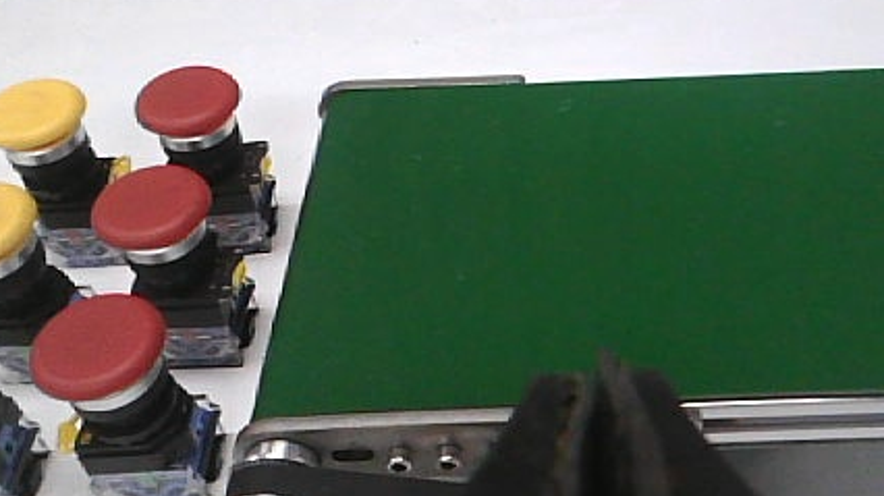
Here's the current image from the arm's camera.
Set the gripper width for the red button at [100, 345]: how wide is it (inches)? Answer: 1.5 inches.
